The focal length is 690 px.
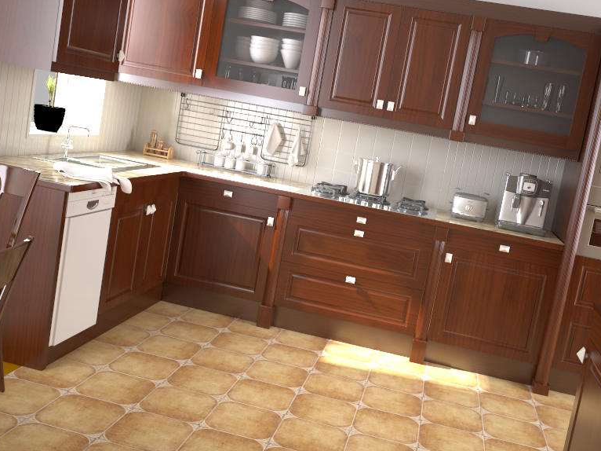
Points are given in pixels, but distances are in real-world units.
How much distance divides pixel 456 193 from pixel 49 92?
7.77ft

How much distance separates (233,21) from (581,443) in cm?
292

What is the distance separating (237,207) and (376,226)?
32.3 inches

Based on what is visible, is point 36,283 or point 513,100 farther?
point 513,100

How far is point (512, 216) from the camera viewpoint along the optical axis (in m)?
3.94

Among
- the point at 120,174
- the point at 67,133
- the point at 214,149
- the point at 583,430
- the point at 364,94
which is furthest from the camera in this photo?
the point at 214,149

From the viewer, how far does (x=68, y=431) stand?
2.56 meters

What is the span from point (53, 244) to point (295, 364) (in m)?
1.35

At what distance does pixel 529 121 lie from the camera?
3765 millimetres

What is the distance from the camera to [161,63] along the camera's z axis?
13.7ft

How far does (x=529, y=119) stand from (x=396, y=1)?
39.1 inches

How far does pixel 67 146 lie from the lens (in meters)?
3.70

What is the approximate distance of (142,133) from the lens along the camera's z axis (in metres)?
4.74

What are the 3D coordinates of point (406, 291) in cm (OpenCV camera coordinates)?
(60, 37, 390)

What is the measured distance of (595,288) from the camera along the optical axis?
369cm

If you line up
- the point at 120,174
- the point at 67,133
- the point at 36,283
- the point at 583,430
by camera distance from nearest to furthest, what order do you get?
1. the point at 583,430
2. the point at 36,283
3. the point at 120,174
4. the point at 67,133

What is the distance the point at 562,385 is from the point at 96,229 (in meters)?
2.60

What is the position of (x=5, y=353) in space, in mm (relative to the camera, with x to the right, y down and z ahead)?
(-1264, 546, 3041)

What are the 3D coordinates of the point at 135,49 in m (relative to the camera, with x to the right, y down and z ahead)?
(-1.00, -1.06, 4.19)

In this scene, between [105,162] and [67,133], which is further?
[105,162]

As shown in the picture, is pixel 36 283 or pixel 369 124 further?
pixel 369 124

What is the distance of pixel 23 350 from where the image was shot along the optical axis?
3020mm

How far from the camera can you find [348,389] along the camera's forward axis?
3.37 metres
